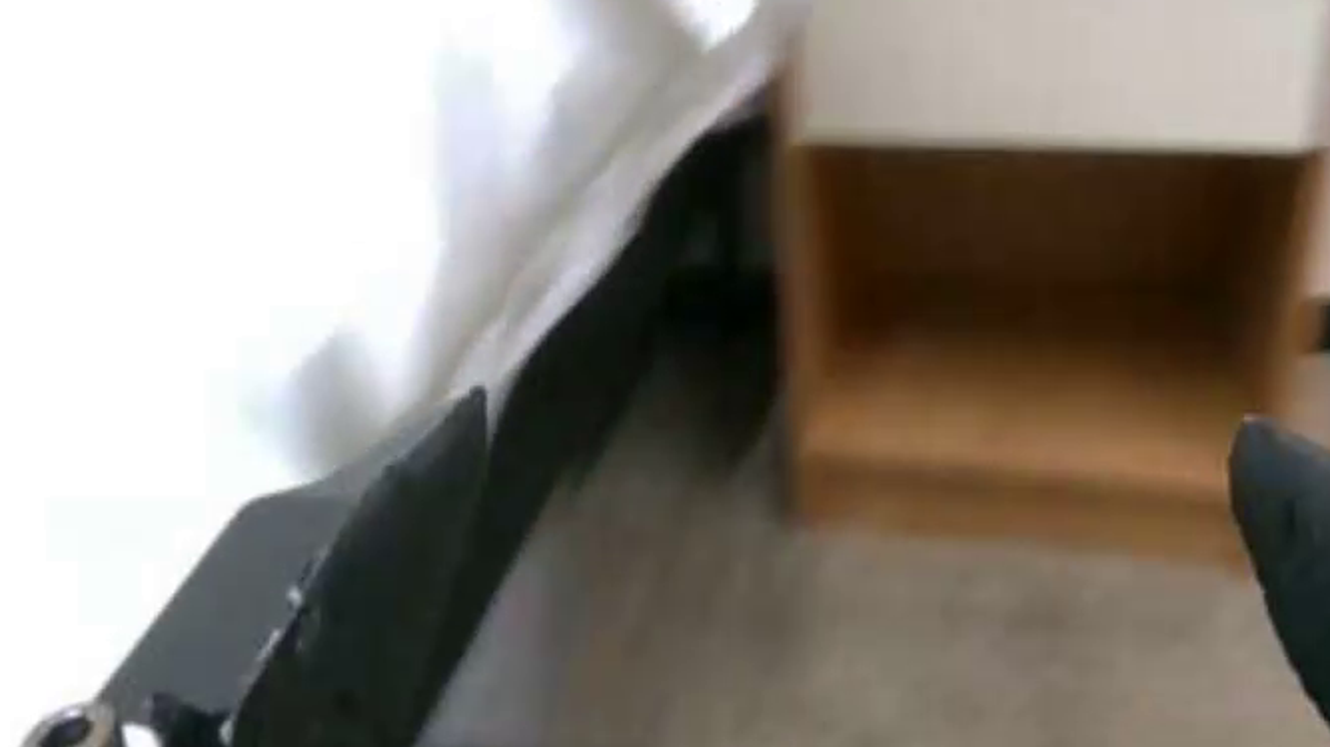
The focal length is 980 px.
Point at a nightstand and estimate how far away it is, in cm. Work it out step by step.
Position in the image: (1071, 86)
Opposite edges: (781, 96), (1327, 187)
Apparent size = sqrt((1327 - 781)^2 + (187 - 96)^2) = 554 px
Actual size: about 39.2 cm
Distance = focal length * actual size / apparent size = 980 * 39.2 / 554 = 69.3 cm
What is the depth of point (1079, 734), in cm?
70.5
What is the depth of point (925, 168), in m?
1.06
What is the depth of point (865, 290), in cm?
106.4
